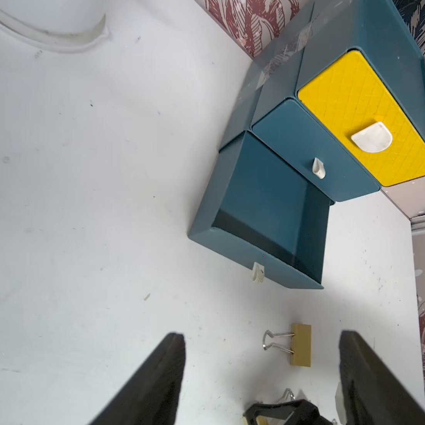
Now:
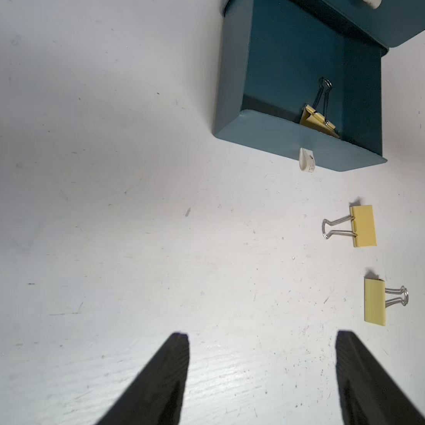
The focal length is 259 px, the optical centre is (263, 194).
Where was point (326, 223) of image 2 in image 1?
[267, 334]
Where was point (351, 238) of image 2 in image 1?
[287, 354]
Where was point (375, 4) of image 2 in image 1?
[321, 176]
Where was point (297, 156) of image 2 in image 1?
[251, 268]
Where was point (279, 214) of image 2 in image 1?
[226, 316]
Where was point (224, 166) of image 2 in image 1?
[190, 263]
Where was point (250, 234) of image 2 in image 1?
[196, 329]
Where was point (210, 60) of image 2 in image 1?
[201, 180]
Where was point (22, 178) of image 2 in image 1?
[26, 240]
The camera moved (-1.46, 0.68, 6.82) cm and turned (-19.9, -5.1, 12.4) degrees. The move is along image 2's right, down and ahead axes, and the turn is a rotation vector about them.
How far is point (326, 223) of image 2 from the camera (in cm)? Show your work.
Match in image 1: (267, 334)
Lens distortion: small, but non-square pixels can throw off triangulation
Estimated depth ~ 32.2 cm
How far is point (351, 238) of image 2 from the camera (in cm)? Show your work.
Match in image 1: (287, 354)
Lens distortion: small, but non-square pixels can throw off triangulation
Estimated depth ~ 34.3 cm
